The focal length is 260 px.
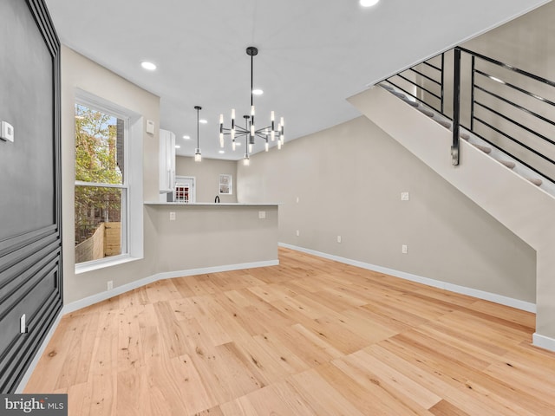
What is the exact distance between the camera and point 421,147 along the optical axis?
119 inches

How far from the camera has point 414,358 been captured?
1826 millimetres

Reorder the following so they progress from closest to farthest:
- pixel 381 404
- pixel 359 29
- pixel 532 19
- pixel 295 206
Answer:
pixel 381 404, pixel 359 29, pixel 532 19, pixel 295 206

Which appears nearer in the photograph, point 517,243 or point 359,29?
point 359,29

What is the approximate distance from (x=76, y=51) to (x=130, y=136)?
3.42ft

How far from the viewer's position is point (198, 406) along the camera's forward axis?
137 centimetres

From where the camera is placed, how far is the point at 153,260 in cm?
364

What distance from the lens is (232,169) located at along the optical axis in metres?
9.18

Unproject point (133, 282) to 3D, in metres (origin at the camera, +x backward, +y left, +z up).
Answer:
(-3.30, 1.81, -0.95)

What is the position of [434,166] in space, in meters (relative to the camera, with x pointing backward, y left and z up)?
(-2.91, -1.74, 0.46)

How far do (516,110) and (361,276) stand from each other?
276cm

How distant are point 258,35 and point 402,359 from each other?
2.93 meters

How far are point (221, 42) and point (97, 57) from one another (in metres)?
1.38

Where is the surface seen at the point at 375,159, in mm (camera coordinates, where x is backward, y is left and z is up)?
(-4309, -1623, 794)

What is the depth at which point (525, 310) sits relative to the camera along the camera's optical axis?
2.71 meters

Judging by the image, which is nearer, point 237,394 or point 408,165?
point 237,394

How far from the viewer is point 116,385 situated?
153 cm

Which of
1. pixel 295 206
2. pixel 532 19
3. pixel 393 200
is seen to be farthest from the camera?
pixel 295 206

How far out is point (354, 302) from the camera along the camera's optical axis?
2.89 metres

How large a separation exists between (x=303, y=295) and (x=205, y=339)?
1.37 m

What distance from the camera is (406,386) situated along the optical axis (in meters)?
1.54

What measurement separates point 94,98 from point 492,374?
4259 millimetres

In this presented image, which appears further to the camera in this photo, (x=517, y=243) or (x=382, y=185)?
(x=382, y=185)
